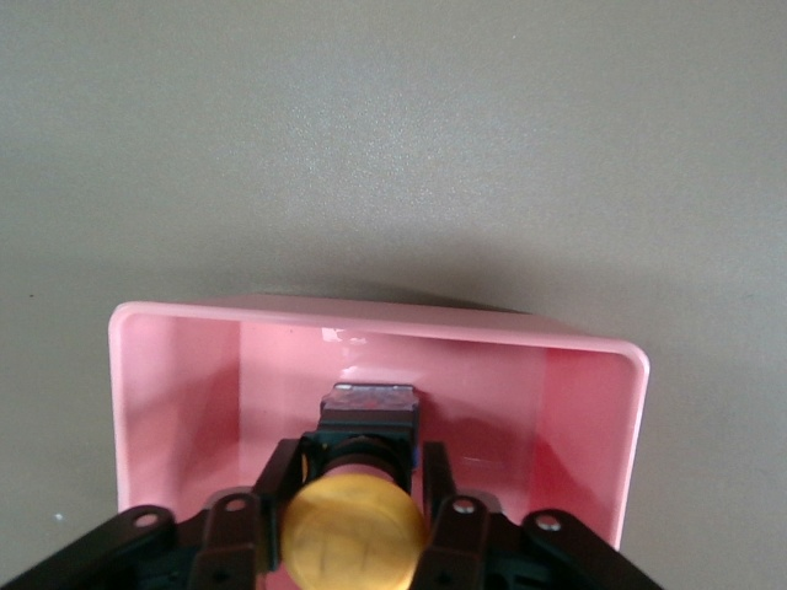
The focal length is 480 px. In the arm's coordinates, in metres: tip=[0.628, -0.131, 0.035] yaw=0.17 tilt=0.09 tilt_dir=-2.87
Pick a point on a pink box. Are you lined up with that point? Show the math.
Pink box: at (531, 400)
Where the gripper would land: (365, 470)
Error right in the image ~ 0.064 m
Error up in the image ~ 0.012 m
Image right, in the arm's axes = (cos(yaw), sin(yaw)) = (cos(0.17), sin(0.17)) = (0.986, 0.169)
Image up, in the arm's axes = (-sin(yaw), cos(yaw)) = (-0.169, 0.986)
Move = error right * image right + error up * image up = 0.064 * (0.986, 0.169) + 0.012 * (-0.169, 0.986) = (0.061, 0.023) m
Target = tip + move = (0.628, -0.131) + (0.061, 0.023) = (0.689, -0.108) m
Length of the move = sqrt(0.061**2 + 0.023**2) = 0.065 m
Lined up (within 0.02 m)? 0.065 >= 0.02, so no
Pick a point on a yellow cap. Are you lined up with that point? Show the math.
Yellow cap: at (353, 531)
Where the gripper would land: (365, 470)
Error right in the image ~ 0.002 m
Error up in the image ~ 0.003 m
Image right, in the arm's axes = (cos(yaw), sin(yaw)) = (cos(0.17), sin(0.17)) = (0.986, 0.169)
Image up, in the arm's axes = (-sin(yaw), cos(yaw)) = (-0.169, 0.986)
Move = error right * image right + error up * image up = 0.002 * (0.986, 0.169) + 0.003 * (-0.169, 0.986) = (0.001, 0.003) m
Target = tip + move = (0.628, -0.131) + (0.001, 0.003) = (0.629, -0.128) m
Length of the move = sqrt(0.001**2 + 0.003**2) = 0.003 m
Lined up (within 0.02 m)? 0.003 < 0.02, so yes
